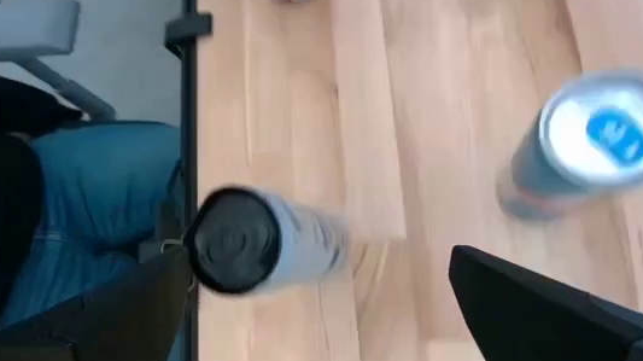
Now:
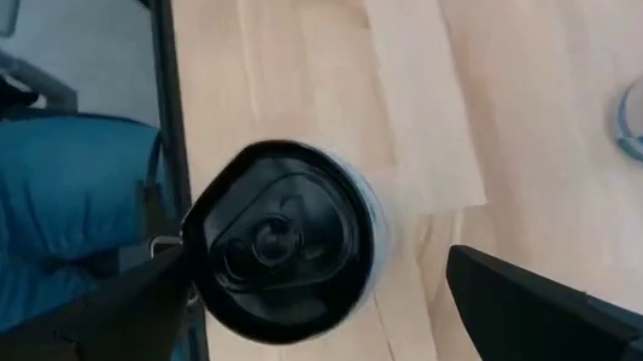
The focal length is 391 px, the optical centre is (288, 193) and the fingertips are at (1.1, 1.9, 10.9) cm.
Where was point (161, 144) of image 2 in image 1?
[179, 170]
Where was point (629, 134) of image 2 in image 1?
[507, 195]
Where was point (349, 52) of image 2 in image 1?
[321, 114]
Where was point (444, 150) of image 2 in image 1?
[380, 195]
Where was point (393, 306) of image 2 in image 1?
[331, 304]
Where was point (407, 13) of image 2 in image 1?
[366, 89]
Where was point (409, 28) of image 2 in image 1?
[366, 100]
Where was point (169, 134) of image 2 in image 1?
[185, 162]
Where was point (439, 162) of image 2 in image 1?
[376, 204]
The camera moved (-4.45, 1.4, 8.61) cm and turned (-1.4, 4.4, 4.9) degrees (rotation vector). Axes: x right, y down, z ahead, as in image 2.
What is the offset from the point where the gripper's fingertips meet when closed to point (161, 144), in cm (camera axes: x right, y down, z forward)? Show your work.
Match in image 1: (179, 170)
Lens distortion: small
Corrected for the turn = (179, 170) rotated by (1.4, -4.4, -4.9) degrees = (144, 171)
Parallax in y = 171 - 144 = 27 px
Pixels from centre = 171 - 193 = -22 px
Depth = (focal length * move down - pixels from centre * move ahead) / parallax = (391 * 1.4 - (-22) * 8.61) / 27 = (547.4 - (-189.42)) / 27 = 736.82 / 27 = 27.3 cm
Right of the camera = (x - centre x) * depth / focal length = (161 - 288) * 27.3 / 391 = -8.9 cm
Down from the camera = (y - centre y) * depth / focal length = (144 - 193) * 27.3 / 391 = -3.4 cm
From the fingertips = (right, down, depth) - fingertips = (-8.9, -3.4, 27.3) - (1.1, 1.9, 10.9) = (-10.0, -5.3, 16.4) cm
Would closing now pinch that exact spot? no
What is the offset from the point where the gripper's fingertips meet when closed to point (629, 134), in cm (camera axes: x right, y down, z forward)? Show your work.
Match in image 1: (507, 195)
Lens distortion: small
Corrected for the turn = (507, 195) rotated by (1.4, -4.4, -4.9) degrees = (468, 169)
Parallax in x = 468 - 629 = -161 px
Pixels from centre = 468 - 288 = 180 px
Depth = (focal length * move right - pixels from centre * move ahead) / parallax = (391 * (-4.45) - 180 * 8.61) / (-161) = (-1739.95 - 1549.8) / (-161) = -3289.75 / (-161) = 20.4 cm
Right of the camera ~ 18.0 cm
Down from the camera ~ -3.1 cm
From the fingertips = (right, down, depth) - fingertips = (18.0, -3.1, 20.4) - (1.1, 1.9, 10.9) = (16.9, -5.0, 9.5) cm
Would closing now pinch that exact spot? no
